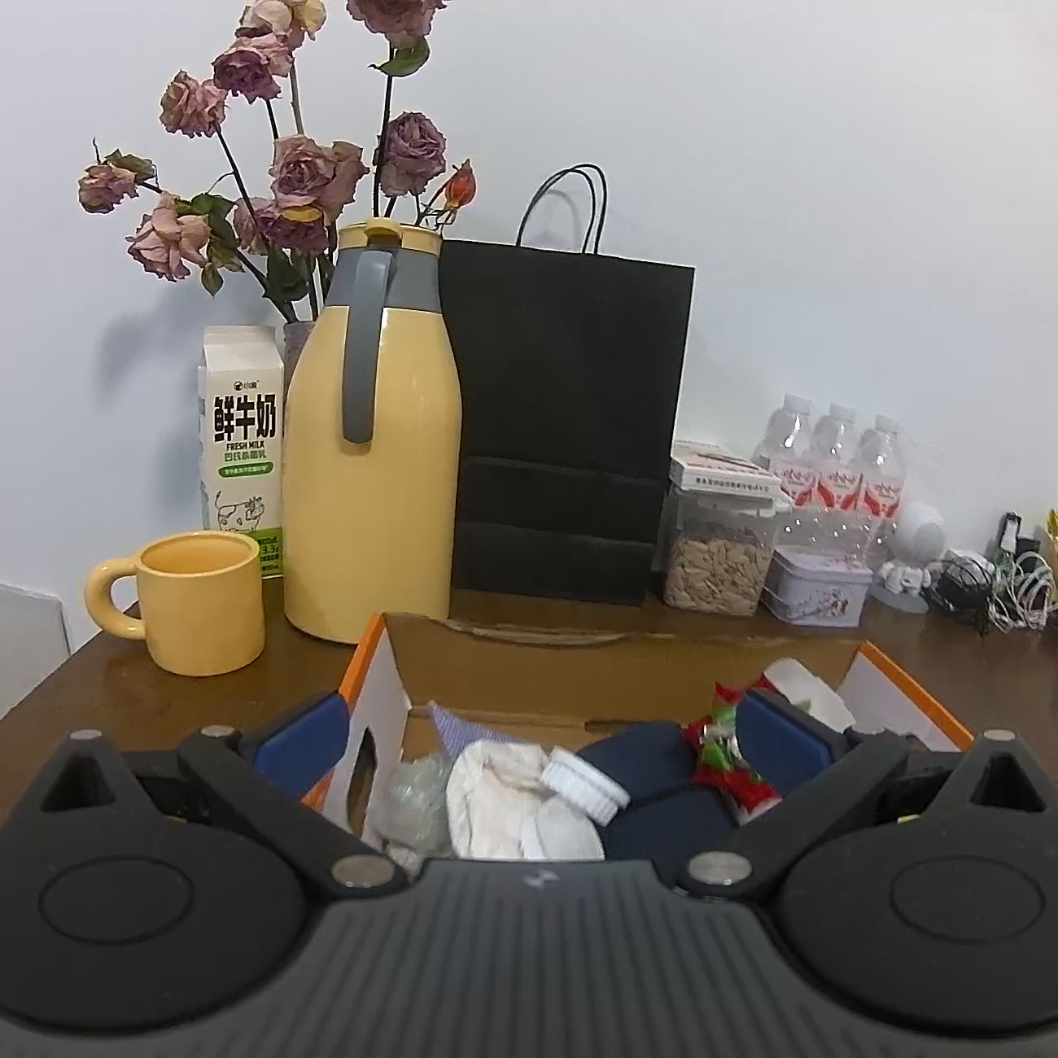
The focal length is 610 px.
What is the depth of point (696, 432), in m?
0.68
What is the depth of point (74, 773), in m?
0.07
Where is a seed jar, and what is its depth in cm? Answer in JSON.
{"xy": [719, 554], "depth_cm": 57.7}
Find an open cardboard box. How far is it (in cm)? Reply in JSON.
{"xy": [613, 660], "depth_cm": 37.2}
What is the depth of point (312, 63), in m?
0.51
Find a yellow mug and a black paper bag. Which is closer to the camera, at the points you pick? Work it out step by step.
Yellow mug: at (199, 603), depth ≈ 35.8 cm
Black paper bag: at (568, 424), depth ≈ 55.7 cm
Compare the depths: 35.8 < 55.7
Closer to the camera: yellow mug
